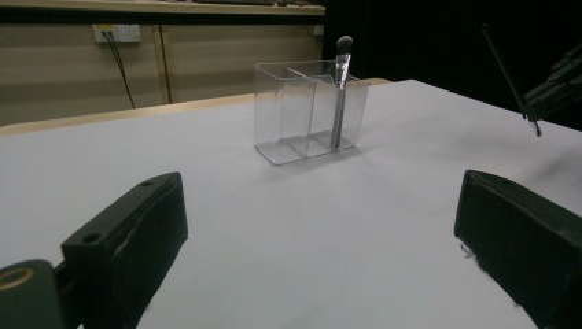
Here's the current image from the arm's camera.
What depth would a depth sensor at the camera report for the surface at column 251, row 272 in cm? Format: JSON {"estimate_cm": 21.5}
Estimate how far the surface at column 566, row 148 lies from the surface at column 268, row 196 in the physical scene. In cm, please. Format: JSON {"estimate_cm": 45.9}
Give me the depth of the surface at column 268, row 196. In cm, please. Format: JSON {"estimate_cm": 29.1}
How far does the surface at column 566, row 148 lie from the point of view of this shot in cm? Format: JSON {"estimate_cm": 44.0}
